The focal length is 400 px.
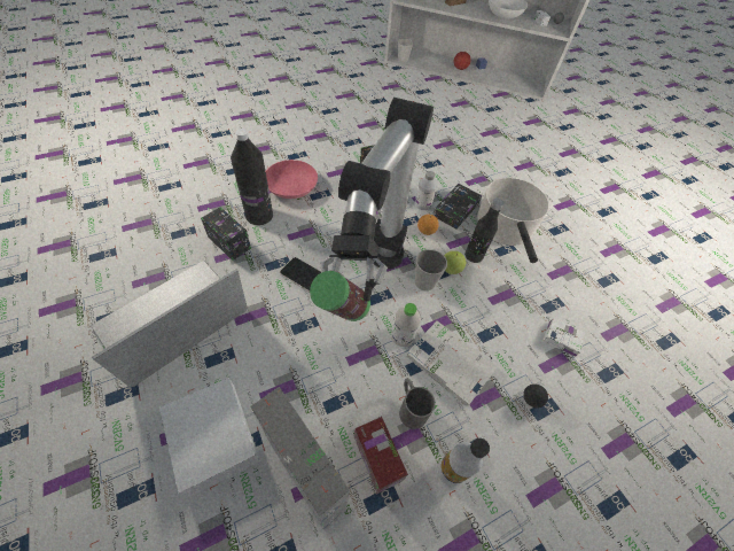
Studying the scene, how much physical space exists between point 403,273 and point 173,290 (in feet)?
2.140

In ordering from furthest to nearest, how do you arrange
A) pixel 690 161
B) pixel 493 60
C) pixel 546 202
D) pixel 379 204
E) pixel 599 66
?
pixel 599 66 > pixel 493 60 > pixel 690 161 > pixel 546 202 > pixel 379 204

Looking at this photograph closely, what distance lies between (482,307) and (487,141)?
807mm

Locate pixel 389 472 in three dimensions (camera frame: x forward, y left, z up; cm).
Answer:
(81.1, -4.6, -40.1)

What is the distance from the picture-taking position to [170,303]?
1.075 m

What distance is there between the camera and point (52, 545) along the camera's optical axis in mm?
765

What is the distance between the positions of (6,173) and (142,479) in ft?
3.858

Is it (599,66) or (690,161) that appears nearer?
(690,161)

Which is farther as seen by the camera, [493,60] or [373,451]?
[493,60]

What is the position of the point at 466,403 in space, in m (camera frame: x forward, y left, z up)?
(0.970, -0.242, -0.312)

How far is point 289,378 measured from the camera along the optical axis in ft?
3.243

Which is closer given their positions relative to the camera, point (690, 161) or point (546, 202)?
point (546, 202)

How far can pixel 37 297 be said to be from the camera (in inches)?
42.23

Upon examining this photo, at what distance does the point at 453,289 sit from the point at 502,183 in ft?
1.412

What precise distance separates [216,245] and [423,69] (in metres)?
1.346

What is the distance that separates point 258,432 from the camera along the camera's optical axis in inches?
35.82

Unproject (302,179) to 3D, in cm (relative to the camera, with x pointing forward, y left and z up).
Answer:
(140.7, 22.9, 33.9)

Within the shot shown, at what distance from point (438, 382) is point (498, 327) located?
0.814 feet

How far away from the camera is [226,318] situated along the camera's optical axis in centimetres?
103.8

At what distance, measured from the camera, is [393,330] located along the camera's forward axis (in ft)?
3.374

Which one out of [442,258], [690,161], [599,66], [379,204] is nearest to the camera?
[379,204]

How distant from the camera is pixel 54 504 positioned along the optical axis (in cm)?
80.4

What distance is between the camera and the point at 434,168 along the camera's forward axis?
1500mm
